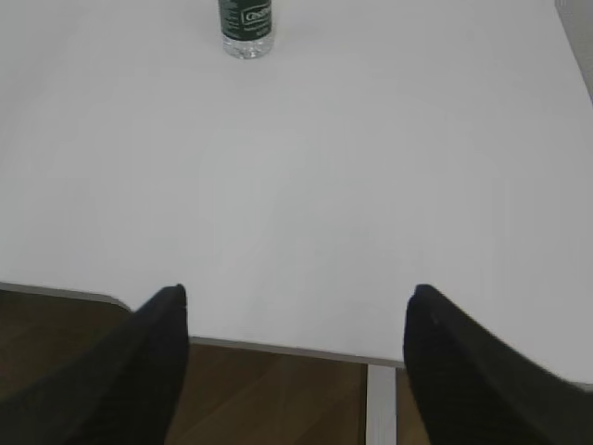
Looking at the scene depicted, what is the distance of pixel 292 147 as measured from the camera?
1.490ft

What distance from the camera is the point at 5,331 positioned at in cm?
117.1

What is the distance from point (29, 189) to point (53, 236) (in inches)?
2.47

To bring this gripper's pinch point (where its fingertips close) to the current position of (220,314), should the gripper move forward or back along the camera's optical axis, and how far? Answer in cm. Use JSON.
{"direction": "forward", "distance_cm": 22.7}

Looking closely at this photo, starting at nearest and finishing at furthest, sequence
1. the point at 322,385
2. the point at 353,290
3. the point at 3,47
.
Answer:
the point at 353,290, the point at 3,47, the point at 322,385

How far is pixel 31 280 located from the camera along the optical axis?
1.189 feet

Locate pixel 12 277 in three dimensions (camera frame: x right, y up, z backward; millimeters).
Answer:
(-227, -57, -363)

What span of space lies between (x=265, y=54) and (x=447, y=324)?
0.499m

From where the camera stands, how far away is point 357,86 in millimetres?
510

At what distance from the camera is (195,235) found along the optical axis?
1.282 feet

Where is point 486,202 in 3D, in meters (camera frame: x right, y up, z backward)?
(0.172, 0.003, -0.417)

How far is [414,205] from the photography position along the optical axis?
414 mm

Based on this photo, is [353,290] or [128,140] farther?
[128,140]

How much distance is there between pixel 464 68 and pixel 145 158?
372 millimetres

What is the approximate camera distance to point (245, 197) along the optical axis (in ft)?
1.366

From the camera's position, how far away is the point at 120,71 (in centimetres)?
51.8

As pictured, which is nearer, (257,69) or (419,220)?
(419,220)

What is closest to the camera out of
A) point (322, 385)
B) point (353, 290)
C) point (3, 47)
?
point (353, 290)

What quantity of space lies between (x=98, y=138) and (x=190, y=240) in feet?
0.524

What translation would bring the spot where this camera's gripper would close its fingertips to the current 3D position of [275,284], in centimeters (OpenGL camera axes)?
(-1.7, -3.7, -24.3)

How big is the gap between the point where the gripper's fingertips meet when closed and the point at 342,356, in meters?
0.235

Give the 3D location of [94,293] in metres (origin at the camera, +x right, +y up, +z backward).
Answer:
(-0.159, -0.068, -0.358)

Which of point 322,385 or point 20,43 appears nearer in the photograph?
point 20,43

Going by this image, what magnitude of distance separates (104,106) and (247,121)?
154mm

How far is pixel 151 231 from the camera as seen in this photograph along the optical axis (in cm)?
39.3

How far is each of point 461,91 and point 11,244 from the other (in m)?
0.467

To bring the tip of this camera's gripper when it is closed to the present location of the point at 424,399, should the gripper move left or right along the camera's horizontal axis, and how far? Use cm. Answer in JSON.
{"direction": "right", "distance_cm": 3.1}
